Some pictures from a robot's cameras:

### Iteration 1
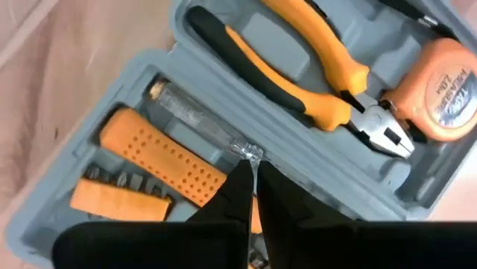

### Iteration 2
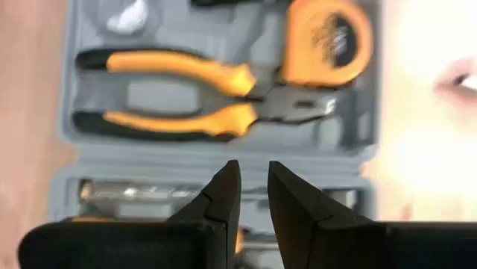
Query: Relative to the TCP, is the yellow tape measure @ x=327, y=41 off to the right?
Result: yes
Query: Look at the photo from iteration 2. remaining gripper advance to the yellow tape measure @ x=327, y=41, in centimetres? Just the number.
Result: 7.5
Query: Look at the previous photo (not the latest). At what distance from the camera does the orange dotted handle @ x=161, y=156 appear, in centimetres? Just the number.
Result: 13.0
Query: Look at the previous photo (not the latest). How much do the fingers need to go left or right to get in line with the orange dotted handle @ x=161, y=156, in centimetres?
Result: 5.2 to the left
